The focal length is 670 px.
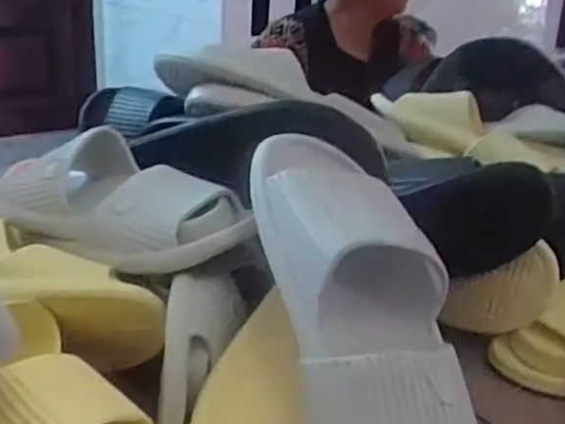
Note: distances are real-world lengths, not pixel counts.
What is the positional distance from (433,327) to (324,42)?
47.36 inches

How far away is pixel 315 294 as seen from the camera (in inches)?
16.81

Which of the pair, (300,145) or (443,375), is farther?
(300,145)

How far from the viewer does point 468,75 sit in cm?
105.0

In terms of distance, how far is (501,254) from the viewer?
1.986ft

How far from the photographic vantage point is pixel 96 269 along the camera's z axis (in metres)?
0.525

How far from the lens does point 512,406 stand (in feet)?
1.871

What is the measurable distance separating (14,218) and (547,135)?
2.435ft

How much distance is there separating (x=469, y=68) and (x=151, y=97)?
53.0 cm

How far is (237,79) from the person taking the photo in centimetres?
67.7

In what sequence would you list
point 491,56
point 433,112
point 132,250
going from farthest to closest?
point 491,56
point 433,112
point 132,250

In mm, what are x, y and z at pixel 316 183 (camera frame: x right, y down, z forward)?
(23, -20, 466)

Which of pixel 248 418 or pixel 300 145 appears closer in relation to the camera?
pixel 248 418

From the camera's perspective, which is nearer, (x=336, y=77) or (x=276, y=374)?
(x=276, y=374)

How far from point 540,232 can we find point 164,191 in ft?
1.071

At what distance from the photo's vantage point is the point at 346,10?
1.445m

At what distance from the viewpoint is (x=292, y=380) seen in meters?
0.455

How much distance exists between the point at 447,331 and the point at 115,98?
0.450 metres

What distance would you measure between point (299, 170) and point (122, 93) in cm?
38.3

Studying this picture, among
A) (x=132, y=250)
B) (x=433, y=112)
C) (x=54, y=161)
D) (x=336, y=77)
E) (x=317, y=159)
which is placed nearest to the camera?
(x=317, y=159)

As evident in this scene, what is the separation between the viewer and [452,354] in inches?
17.37

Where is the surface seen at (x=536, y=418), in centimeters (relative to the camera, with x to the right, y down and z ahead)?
(20.5, 16.7, 54.7)

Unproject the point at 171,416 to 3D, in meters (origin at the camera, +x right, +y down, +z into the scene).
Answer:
(-0.076, 0.139, 0.456)
